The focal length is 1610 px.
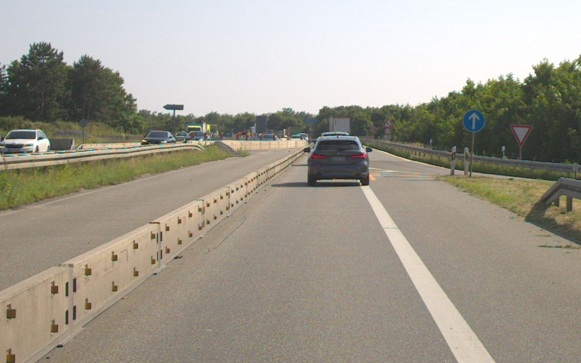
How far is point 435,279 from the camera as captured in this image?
1659 cm

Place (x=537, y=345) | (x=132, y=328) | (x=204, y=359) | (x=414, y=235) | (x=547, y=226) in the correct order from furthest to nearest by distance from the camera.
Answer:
(x=547, y=226)
(x=414, y=235)
(x=132, y=328)
(x=537, y=345)
(x=204, y=359)

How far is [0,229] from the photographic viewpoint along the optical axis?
25.0 m

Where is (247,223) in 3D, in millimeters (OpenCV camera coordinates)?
(-701, 688, 26570)

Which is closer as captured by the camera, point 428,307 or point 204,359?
point 204,359

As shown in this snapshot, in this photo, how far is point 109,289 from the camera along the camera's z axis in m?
13.0

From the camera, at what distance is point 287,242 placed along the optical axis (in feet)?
72.4

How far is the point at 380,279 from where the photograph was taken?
1659 centimetres

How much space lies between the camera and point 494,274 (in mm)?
17432

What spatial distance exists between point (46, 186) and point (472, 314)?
78.6 ft

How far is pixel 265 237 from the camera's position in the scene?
75.6 ft

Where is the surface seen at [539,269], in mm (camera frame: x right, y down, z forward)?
(2788, 982, 18046)

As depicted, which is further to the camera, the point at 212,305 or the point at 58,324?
the point at 212,305

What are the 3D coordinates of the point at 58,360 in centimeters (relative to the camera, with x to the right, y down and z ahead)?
(-153, 118, 1074)

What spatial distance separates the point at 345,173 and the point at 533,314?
31754 mm

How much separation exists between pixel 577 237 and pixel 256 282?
327 inches

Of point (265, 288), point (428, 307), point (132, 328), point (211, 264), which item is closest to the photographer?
point (132, 328)

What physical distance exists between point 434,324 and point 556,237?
428 inches

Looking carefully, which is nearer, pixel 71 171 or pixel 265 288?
pixel 265 288

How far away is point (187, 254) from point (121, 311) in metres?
5.65

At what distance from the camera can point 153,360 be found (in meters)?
10.7

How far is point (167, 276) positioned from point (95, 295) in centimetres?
460

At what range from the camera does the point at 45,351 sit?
1030 cm
